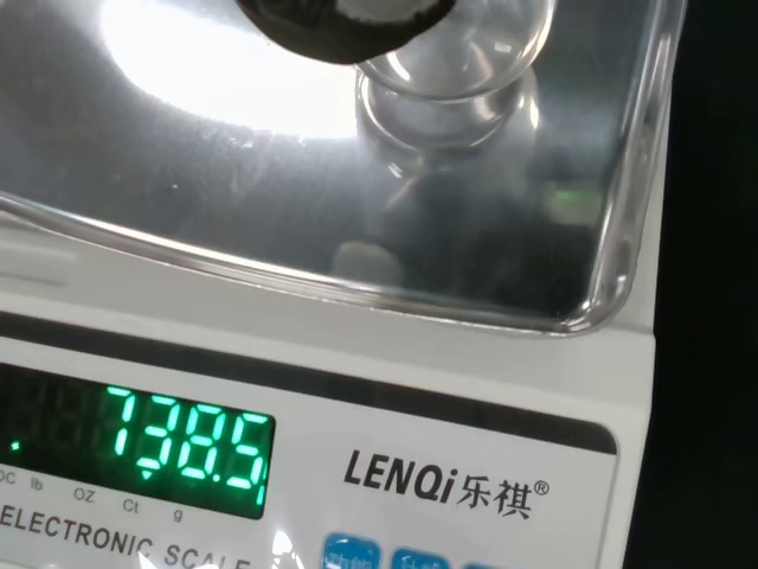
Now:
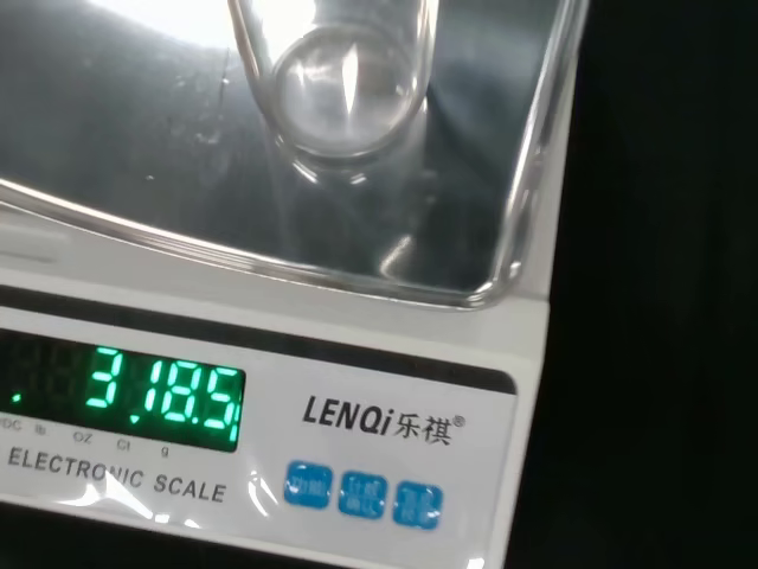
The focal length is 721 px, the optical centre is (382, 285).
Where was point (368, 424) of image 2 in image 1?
[425, 489]
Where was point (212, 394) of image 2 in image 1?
[237, 445]
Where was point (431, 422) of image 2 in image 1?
[506, 488]
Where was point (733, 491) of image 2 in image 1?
out of view
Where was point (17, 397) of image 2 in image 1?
[16, 445]
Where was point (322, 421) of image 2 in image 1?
[368, 482]
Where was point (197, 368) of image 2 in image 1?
[220, 413]
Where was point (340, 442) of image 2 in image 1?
[390, 510]
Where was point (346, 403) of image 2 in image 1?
[397, 460]
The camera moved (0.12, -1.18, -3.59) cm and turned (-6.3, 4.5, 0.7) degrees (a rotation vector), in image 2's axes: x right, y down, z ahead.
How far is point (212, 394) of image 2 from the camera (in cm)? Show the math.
Match in image 1: (237, 445)
Lens distortion: small
Corrected for the turn = (237, 445) rotated by (6.3, -4.5, -0.7) degrees = (182, 368)
Shift in x = 182 − 212 = -30 px
Pixels from centre = 182 − 382 = -200 px
Depth = (focal length × move right − pixels from centre × move ahead) ÷ shift = (721 × 0.12 − (-200) × (-3.59)) ÷ (-30) = (86.52 − 718) ÷ (-30) = -631.48 ÷ (-30) = 21.0 cm
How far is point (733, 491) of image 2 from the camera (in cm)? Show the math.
Match in image 1: out of view, so can't triangulate
Estimated depth ≈ 23.8 cm
